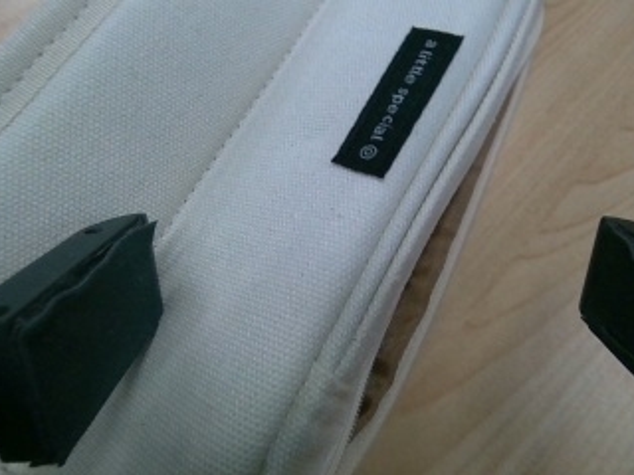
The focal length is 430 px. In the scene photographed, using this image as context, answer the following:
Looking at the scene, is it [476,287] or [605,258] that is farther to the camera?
[476,287]

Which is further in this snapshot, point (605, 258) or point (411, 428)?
point (411, 428)

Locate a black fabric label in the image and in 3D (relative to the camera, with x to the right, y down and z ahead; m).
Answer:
[399, 101], at (0.023, -0.037, 0.116)

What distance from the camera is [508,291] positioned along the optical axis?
121mm

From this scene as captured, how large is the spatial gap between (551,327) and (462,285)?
0.028 meters

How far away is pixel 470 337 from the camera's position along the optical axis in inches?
4.56

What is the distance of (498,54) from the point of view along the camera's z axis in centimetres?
11.9

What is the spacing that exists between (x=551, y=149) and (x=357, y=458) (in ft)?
0.370

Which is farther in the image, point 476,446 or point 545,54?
point 545,54

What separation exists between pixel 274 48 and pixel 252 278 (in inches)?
2.94

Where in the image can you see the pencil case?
(250, 216)

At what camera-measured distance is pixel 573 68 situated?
0.490ft

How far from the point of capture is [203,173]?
4.60 inches

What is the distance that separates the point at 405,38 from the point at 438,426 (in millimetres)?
106

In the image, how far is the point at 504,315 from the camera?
0.389ft

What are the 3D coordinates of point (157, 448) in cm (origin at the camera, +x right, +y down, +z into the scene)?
(-3.2, 4.3, 8.8)

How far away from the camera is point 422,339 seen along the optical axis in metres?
0.115

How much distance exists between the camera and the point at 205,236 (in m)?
0.105

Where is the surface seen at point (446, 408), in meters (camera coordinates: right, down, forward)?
(0.034, 0.045, 0.110)
